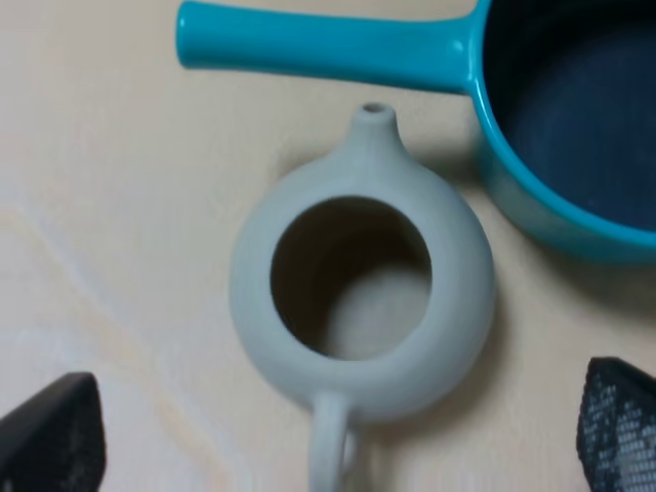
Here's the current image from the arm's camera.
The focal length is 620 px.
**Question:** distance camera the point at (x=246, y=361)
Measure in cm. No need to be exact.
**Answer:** 22

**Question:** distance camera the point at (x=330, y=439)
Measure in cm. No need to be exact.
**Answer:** 17

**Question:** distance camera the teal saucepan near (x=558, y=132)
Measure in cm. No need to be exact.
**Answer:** 22

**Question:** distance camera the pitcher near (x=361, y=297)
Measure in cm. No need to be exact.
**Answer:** 22

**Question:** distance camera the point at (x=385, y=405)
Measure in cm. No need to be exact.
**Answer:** 17

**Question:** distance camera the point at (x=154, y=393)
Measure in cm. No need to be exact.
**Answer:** 23

